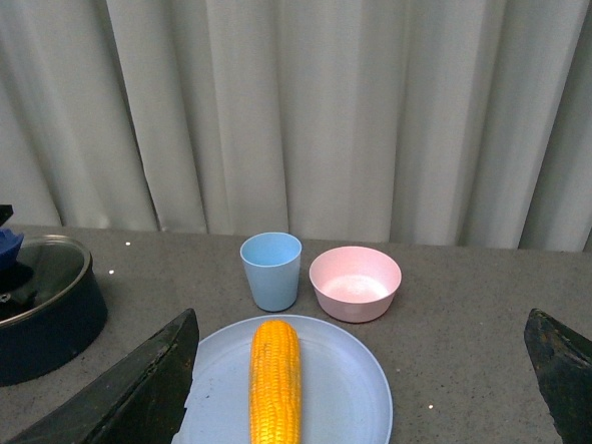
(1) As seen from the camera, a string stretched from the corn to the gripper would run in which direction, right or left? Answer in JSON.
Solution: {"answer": "right"}
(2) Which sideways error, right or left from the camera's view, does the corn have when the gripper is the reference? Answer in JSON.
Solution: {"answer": "left"}
